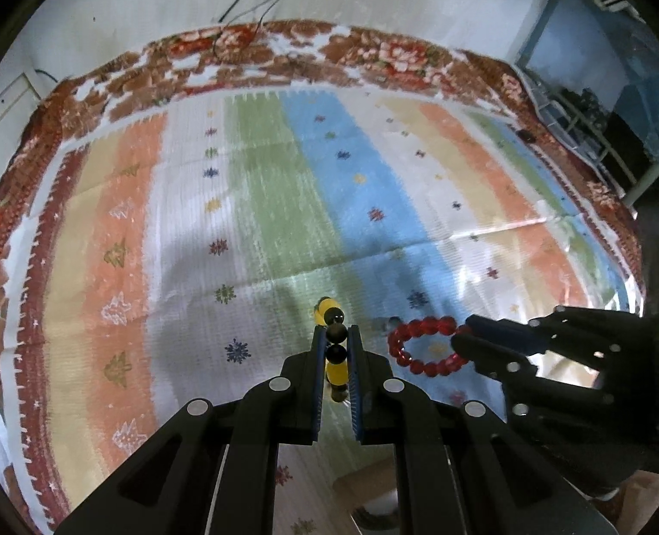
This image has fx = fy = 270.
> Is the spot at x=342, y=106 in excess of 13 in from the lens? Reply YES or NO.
YES.
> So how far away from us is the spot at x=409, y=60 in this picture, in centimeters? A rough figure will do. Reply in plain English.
Measured from the camera, the spot at x=409, y=60 is 64 cm away.
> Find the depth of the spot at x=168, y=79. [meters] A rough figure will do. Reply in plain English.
Along the camera's viewing axis, the spot at x=168, y=79 is 0.44 m out.
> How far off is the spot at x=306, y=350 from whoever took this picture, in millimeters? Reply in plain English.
The spot at x=306, y=350 is at a depth of 235 mm.
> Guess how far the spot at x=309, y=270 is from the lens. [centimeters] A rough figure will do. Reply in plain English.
Along the camera's viewing axis, the spot at x=309, y=270 is 27 cm out.
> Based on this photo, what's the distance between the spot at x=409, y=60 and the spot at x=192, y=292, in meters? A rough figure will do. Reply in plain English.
Measured point to point, the spot at x=409, y=60 and the spot at x=192, y=292 are 0.89 m apart.
